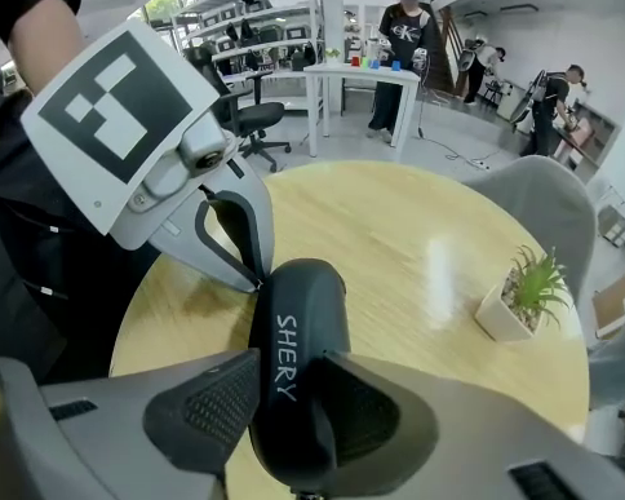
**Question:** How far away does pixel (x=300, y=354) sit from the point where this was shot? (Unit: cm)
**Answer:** Pixel (x=300, y=354) lies at roughly 10.2 centimetres from the camera.

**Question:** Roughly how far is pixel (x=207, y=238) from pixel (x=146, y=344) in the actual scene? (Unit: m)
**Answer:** In the real scene, pixel (x=207, y=238) and pixel (x=146, y=344) are separated by 0.145 metres, point to point.

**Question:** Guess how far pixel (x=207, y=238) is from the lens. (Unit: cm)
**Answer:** Looking through the camera, pixel (x=207, y=238) is about 12.9 centimetres away.

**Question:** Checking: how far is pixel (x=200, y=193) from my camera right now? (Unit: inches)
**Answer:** Pixel (x=200, y=193) has a depth from the camera of 4.6 inches.

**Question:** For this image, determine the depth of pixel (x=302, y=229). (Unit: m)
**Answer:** Relative to the camera, pixel (x=302, y=229) sits at a depth of 0.236 metres.

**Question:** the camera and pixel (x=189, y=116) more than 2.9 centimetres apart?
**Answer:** yes

